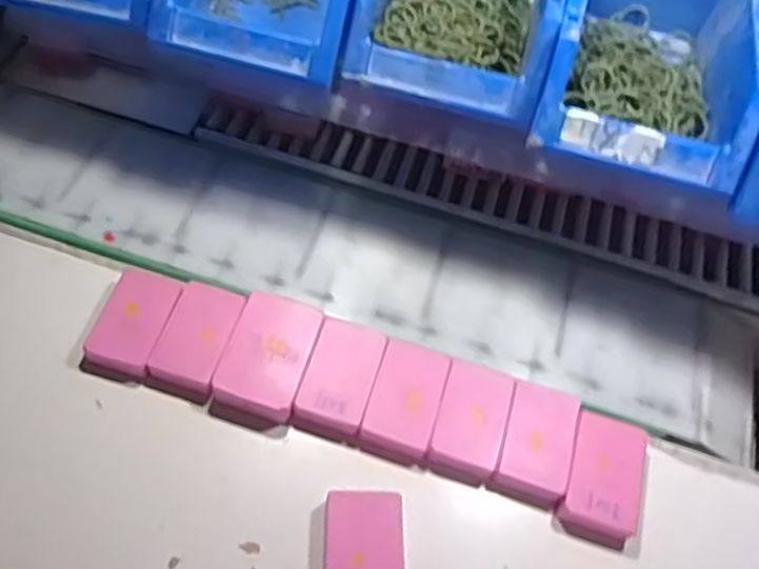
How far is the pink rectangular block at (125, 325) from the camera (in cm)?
50.0
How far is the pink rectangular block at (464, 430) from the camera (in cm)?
47.6
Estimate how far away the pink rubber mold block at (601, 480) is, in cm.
46.2
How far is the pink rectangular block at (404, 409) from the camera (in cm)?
48.1
